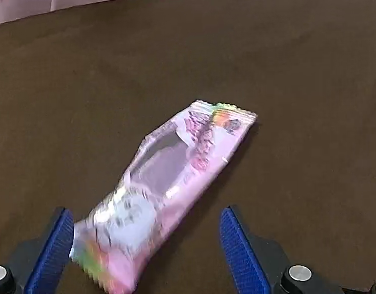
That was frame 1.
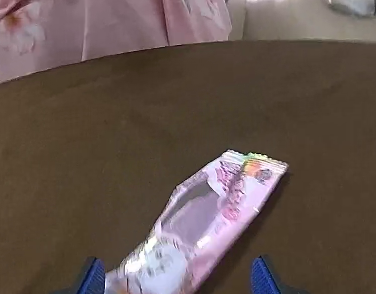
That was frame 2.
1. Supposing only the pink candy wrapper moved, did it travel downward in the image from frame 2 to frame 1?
no
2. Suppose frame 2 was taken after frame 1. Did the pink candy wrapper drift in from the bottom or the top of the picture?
the top
